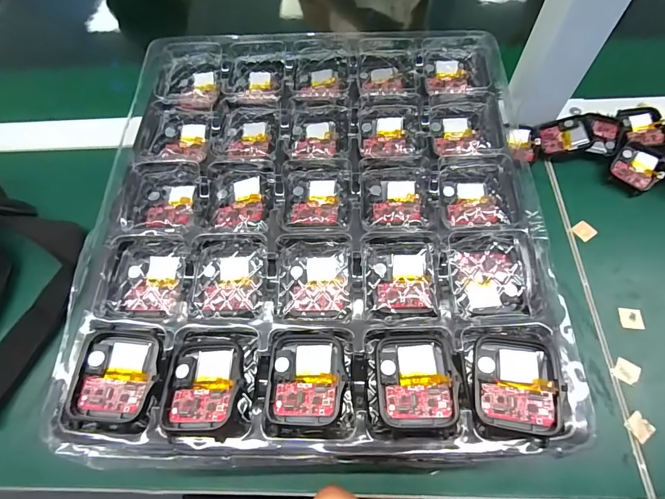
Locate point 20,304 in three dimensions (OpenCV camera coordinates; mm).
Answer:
(-265, 47, 313)

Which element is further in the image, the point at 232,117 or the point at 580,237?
the point at 580,237

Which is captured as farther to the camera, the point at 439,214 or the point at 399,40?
the point at 399,40

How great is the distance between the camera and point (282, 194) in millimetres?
241

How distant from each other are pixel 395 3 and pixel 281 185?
1260 mm

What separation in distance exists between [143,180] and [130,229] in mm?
37

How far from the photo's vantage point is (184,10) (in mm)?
1031

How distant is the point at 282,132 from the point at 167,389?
0.179 meters

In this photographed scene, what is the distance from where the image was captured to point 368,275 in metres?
0.215

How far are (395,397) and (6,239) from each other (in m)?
0.355

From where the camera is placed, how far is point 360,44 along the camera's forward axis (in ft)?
0.937

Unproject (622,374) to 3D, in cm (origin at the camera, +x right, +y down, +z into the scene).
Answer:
(20.2, 8.8, 25.7)

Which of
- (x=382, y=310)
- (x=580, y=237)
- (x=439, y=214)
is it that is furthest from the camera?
(x=580, y=237)

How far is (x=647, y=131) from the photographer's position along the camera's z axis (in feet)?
1.108

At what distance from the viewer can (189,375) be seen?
0.613 ft

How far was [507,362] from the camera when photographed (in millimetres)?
180

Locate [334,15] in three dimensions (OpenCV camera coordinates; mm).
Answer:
(7, -784, 1233)

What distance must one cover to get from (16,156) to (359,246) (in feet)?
1.531

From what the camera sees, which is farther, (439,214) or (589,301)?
(589,301)

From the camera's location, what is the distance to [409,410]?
0.173m

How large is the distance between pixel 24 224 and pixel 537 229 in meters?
0.412

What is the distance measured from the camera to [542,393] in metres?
0.168

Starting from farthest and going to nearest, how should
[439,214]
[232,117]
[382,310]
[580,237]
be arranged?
[580,237]
[232,117]
[439,214]
[382,310]
